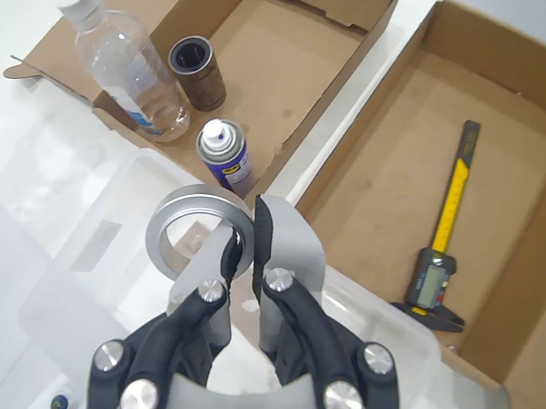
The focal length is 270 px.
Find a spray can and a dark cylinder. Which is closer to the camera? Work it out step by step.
Spray can: pixel (223, 159), depth ≈ 23.2 cm
Dark cylinder: pixel (200, 72), depth ≈ 28.6 cm
Comparison: 23.2 < 28.6
Answer: spray can
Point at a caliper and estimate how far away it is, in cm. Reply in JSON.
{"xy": [449, 218], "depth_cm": 27.3}
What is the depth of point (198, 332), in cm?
8.1
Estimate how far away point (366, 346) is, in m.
0.073
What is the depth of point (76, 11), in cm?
18.4
